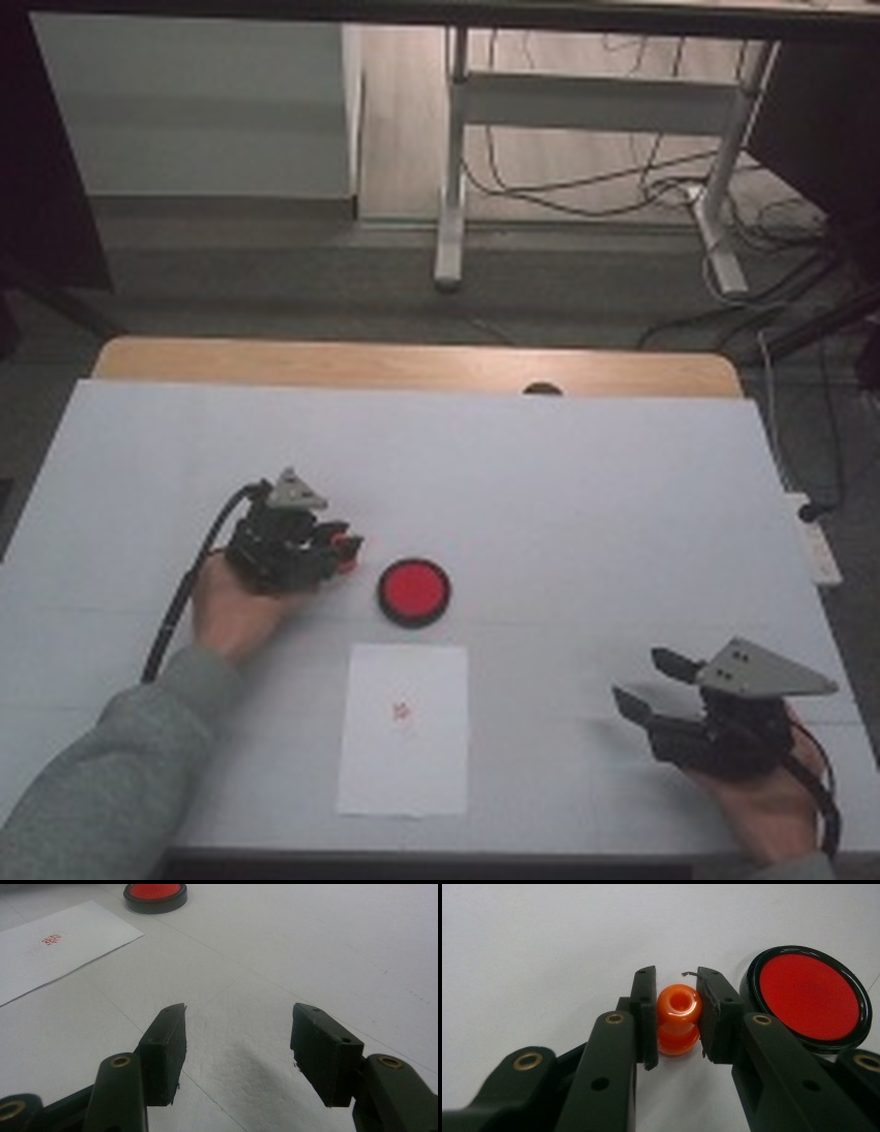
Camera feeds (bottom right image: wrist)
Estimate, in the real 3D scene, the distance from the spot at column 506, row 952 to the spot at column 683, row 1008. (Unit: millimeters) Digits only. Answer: 114
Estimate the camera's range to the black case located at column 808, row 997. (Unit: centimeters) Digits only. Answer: 12.2
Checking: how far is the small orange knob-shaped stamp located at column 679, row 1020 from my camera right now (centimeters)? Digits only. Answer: 9.7
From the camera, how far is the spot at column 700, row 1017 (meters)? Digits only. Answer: 0.100
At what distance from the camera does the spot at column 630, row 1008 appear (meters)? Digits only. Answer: 0.081
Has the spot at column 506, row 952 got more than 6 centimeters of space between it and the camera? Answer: Yes.
